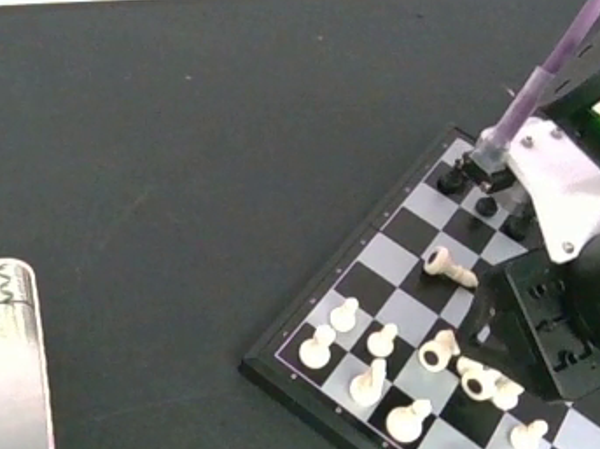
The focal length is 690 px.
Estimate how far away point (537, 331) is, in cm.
29.0
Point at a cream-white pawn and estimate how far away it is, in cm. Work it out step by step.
Location: (315, 350)
Edge pixels: (303, 364), (335, 332)
Span in the image = √((335 - 303)² + (364 - 332)²) = 45 px
Actual span ≈ 2.7 cm
Depth = focal length × actual span / span in the image = 690 × 2.7 / 45 = 41.4 cm
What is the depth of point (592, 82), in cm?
21.4
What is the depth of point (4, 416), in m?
0.367
